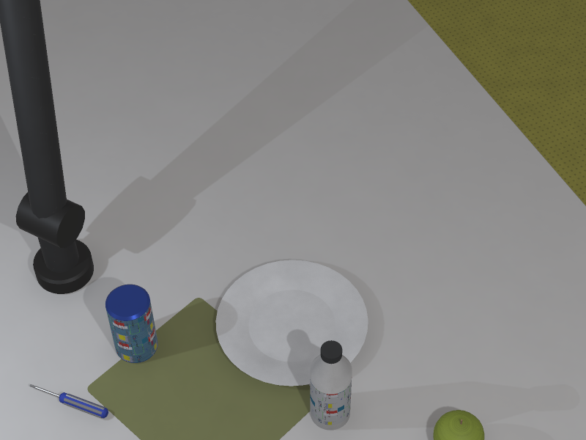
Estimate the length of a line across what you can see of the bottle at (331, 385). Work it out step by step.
Real size: about 5.8 cm
Opposite edges: (310, 385), (351, 385)
Apparent size = 351 - 310 = 41 px
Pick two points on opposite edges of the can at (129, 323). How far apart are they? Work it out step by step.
Real size: about 6.3 cm
Opposite edges: (111, 327), (153, 319)
Apparent size = sqrt((153 - 111)^2 + (327 - 319)^2) = 43 px
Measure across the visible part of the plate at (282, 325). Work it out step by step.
Real size: about 23.5 cm
Opposite edges: (226, 354), (355, 288)
Apparent size = sqrt((355 - 226)^2 + (354 - 288)^2) = 145 px
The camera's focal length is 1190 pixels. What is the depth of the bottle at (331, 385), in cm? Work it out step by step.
Depth = focal length * real size / apparent size = 1190 * 5.8 / 41 = 168.3 cm
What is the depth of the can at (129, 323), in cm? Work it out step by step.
Depth = focal length * real size / apparent size = 1190 * 6.3 / 43 = 174.3 cm
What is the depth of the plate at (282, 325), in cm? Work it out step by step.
Depth = focal length * real size / apparent size = 1190 * 23.5 / 145 = 192.9 cm
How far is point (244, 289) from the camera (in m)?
1.899
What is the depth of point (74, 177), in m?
2.073
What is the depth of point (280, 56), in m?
2.261
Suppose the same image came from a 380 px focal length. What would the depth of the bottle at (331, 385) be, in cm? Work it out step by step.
Depth = focal length * real size / apparent size = 380 * 5.8 / 41 = 53.8 cm
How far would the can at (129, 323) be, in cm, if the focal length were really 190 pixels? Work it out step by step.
Depth = focal length * real size / apparent size = 190 * 6.3 / 43 = 27.8 cm
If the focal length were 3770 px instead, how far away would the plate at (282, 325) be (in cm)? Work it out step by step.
Depth = focal length * real size / apparent size = 3770 * 23.5 / 145 = 611.0 cm
